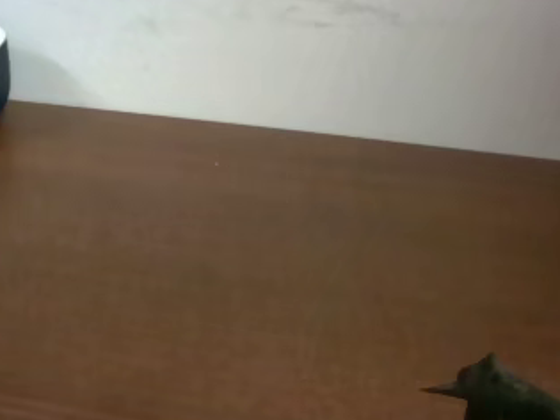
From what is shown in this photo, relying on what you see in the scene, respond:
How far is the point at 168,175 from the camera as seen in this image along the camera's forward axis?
506 millimetres

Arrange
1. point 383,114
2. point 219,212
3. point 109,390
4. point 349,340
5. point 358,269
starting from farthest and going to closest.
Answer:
point 383,114
point 219,212
point 358,269
point 349,340
point 109,390

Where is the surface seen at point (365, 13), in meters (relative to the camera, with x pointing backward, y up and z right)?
(-0.573, 0.190, 0.080)

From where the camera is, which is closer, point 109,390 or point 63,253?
point 109,390

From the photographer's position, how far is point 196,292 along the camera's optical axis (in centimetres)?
37.8

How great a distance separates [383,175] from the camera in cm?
57.4

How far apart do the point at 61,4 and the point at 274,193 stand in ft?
0.947

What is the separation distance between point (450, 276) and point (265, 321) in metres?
0.155

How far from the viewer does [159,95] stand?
1.972 ft

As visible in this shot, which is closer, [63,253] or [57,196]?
[63,253]

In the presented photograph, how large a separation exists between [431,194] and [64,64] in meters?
0.386

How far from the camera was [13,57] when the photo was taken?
56.7cm

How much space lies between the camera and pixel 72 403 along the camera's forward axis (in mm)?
286

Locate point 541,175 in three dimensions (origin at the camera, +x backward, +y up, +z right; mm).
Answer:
(-632, 36, 254)

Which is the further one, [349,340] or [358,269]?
[358,269]

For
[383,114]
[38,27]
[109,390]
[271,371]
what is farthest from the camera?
[383,114]

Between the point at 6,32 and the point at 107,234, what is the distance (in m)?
0.290

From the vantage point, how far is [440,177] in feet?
1.936

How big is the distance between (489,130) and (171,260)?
0.397 m

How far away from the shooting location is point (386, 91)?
2.023 ft

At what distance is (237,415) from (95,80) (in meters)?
0.412

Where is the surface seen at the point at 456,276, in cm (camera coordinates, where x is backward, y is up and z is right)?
(-45.1, -4.8, 12.4)

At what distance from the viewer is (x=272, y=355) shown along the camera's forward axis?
34.5cm
